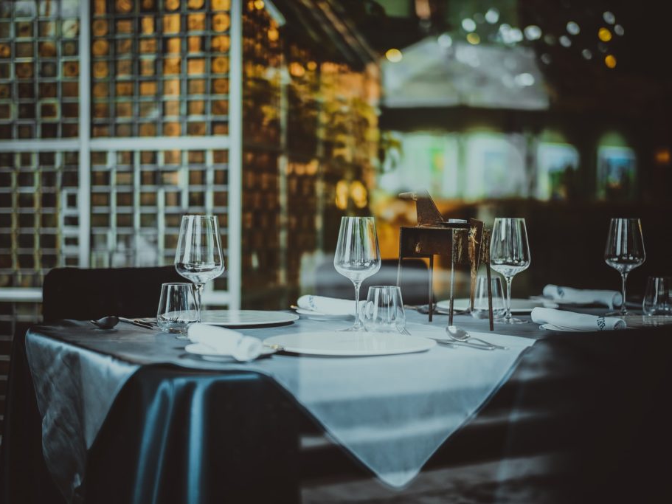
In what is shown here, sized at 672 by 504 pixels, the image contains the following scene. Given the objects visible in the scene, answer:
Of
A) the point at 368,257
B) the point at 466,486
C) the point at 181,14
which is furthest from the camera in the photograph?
the point at 181,14

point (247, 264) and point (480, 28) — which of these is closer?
point (247, 264)

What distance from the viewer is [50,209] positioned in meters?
3.14

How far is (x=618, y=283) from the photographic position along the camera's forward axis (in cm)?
503

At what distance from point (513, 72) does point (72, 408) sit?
695 cm

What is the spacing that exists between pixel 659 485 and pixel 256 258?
2.52m

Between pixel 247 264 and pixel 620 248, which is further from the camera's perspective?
pixel 247 264

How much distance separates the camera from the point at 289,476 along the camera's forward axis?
1022 mm

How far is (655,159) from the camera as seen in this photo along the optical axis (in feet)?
24.0

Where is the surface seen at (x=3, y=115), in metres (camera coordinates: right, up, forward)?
(-1.42, 0.58, 3.15)

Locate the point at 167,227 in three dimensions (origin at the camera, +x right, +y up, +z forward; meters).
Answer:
(-0.72, 0.10, 3.12)

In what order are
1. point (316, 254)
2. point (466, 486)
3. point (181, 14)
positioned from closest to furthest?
1. point (466, 486)
2. point (181, 14)
3. point (316, 254)

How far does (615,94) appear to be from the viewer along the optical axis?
7.24 m

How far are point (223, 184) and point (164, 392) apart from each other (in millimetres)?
2160

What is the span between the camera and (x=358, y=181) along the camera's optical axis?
5.30 metres

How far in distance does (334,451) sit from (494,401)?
24 cm

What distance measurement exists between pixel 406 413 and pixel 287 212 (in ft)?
8.84

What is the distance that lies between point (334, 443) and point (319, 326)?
0.41 metres

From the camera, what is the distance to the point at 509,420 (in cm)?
80

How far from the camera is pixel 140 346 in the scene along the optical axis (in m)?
1.17

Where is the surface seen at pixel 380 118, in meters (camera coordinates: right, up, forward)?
(0.47, 1.38, 7.60)

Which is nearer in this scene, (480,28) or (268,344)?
(268,344)

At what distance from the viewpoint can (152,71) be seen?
306 centimetres
